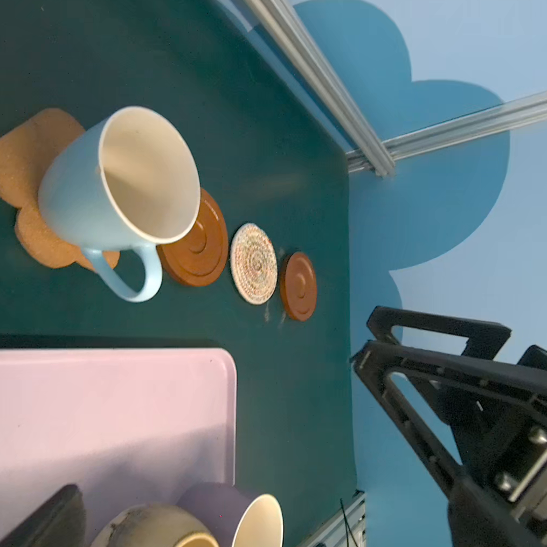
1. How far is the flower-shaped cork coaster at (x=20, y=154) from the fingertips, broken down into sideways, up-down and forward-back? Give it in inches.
left 7.0, then up 2.0, then forward 8.5
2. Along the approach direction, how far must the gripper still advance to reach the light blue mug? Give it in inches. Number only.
8.5
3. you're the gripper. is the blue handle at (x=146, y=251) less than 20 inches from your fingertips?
yes
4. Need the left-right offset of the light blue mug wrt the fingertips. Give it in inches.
left 3.6
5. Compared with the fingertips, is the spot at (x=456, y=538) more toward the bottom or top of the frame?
bottom
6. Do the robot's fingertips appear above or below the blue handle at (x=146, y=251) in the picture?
below
